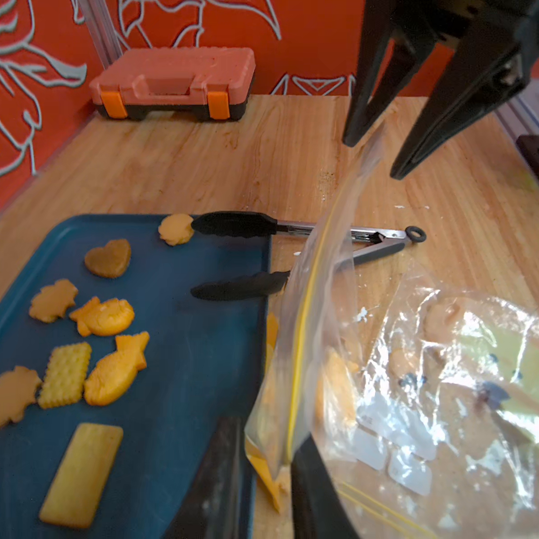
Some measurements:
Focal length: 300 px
(1) What's the depth of the dark blue tray seen at x=193, y=354 in this frame?
[a] 13.1 cm
[b] 26.8 cm
[c] 54.8 cm
Solution: [b] 26.8 cm
(2) Determine if the dark blue tray seen at x=193, y=354 is positioned left of the end effector.
[a] Yes
[b] No
Solution: [a] Yes
